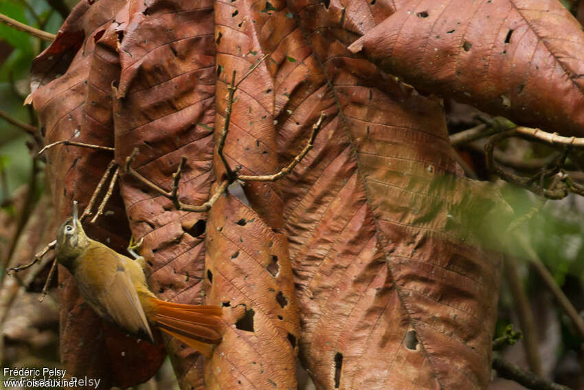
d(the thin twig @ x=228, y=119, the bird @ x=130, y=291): 251 mm.
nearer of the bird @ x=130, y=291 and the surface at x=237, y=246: The surface at x=237, y=246.
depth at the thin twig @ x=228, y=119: 602 mm.
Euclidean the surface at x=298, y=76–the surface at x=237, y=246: 138 mm.
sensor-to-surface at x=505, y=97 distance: 585 mm.
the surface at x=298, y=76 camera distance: 677 mm.
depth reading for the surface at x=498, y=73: 584 mm.
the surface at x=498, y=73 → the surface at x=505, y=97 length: 15 mm.
